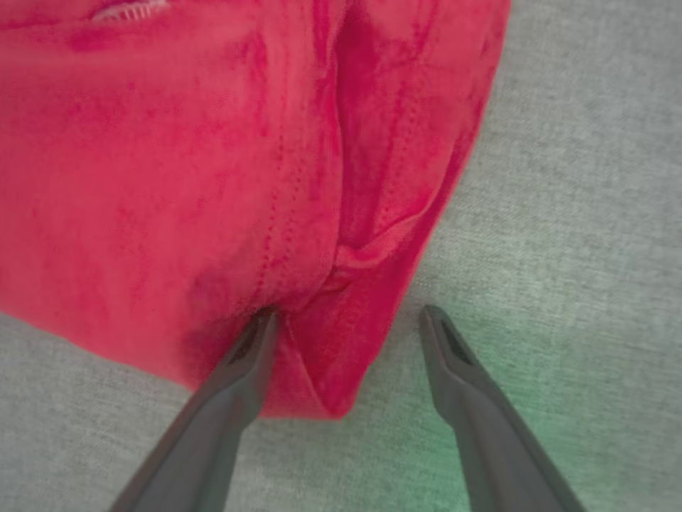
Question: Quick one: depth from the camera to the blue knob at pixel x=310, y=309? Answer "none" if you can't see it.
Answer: none

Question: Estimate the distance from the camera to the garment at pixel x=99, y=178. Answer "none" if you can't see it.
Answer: 10.5 centimeters

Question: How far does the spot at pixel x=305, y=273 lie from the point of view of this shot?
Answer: 9.6 centimeters

